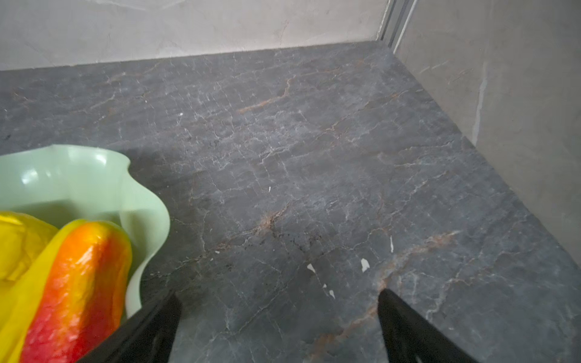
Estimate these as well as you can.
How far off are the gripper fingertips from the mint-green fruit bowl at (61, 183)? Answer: 8.4 inches
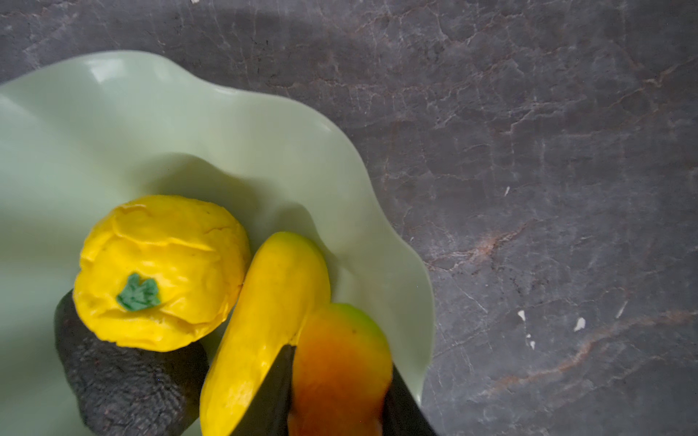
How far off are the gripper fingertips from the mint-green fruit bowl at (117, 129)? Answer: 5.0 inches
